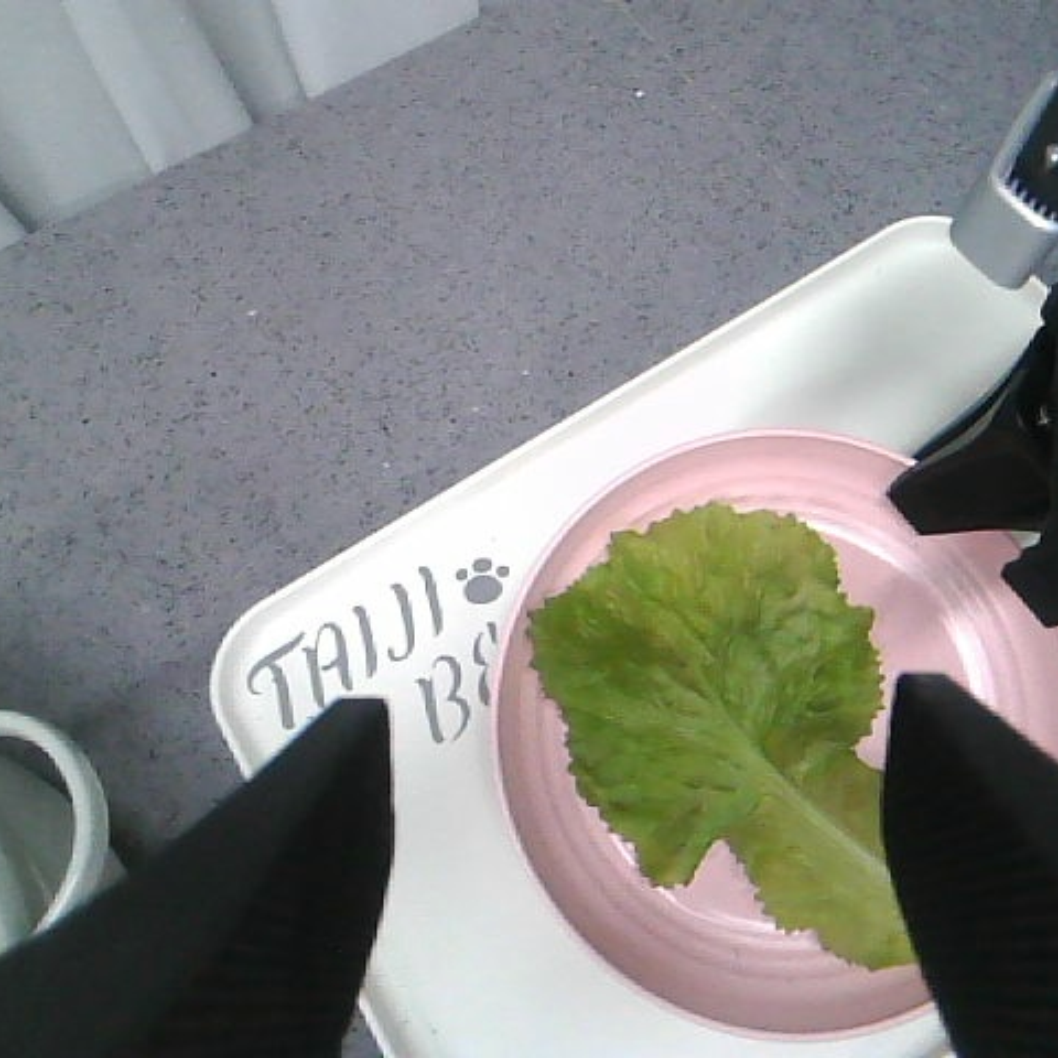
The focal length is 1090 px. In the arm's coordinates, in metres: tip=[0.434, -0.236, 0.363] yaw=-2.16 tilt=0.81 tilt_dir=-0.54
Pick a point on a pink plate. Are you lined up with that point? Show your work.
Pink plate: at (695, 946)
Going straight down, the gripper lands at: (648, 911)
Offset right in the picture ≈ 0.017 m
Offset up in the picture ≈ -0.011 m
Picture right, in the arm's axes = (cos(yaw), sin(yaw)) = (cos(-2.16), sin(-2.16)) = (-0.556, -0.831)
Picture up, in the arm's axes = (-sin(yaw), cos(yaw)) = (0.831, -0.556)
Move = offset right * picture right + offset up * picture up = 0.017 * (-0.556, -0.831) + (-0.011) * (0.831, -0.556) = (-0.019, -0.008) m
New position = tip + move = (0.434, -0.236) + (-0.019, -0.008) = (0.415, -0.244) m
Distance to move = sqrt((-0.019)^2 + (-0.008)^2) = 0.021 m
Lined up (within 0.02 m)? 0.021 >= 0.02, so no
